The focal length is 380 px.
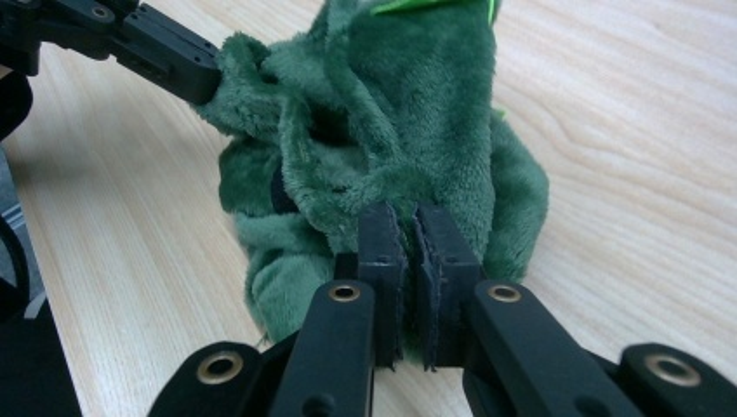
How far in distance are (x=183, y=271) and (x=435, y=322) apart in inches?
5.94

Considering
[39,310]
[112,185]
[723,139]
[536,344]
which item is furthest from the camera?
[39,310]

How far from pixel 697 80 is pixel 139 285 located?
0.31m

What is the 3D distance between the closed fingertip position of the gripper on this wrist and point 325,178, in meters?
0.03

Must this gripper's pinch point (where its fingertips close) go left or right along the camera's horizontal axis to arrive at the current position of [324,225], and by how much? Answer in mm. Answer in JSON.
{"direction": "left", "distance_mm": 21}

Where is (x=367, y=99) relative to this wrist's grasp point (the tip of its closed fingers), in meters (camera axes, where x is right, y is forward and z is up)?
(-0.009, 0.006, 0.040)

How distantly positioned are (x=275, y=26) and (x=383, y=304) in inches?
11.03

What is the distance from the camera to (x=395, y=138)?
11.7 centimetres

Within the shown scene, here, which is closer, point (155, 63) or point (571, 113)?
point (155, 63)

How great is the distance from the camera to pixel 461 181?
10.9cm

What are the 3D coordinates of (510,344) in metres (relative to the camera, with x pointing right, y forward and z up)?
(0.021, 0.056, -0.020)

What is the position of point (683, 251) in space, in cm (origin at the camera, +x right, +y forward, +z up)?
(12.9, 15.3, -1.8)

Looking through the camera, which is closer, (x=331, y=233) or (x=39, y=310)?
(x=331, y=233)

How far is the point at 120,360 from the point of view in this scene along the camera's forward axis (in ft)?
0.55

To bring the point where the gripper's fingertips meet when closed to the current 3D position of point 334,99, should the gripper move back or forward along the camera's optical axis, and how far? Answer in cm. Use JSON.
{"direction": "forward", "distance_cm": 2.0}

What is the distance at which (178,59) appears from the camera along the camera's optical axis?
0.16 metres

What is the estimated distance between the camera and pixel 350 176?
0.408 ft

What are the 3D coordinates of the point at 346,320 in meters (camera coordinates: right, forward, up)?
(-0.004, 0.063, -0.019)

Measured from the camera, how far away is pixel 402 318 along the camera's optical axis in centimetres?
8.9

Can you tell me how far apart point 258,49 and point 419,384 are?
15.4 cm

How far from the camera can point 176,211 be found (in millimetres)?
209

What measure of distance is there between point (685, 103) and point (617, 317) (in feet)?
0.42

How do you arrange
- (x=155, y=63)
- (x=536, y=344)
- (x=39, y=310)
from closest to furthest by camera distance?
(x=536, y=344), (x=155, y=63), (x=39, y=310)

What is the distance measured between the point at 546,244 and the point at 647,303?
0.04m

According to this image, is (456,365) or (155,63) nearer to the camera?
(456,365)

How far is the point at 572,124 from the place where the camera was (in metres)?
0.20

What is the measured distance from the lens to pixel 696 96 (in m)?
0.19
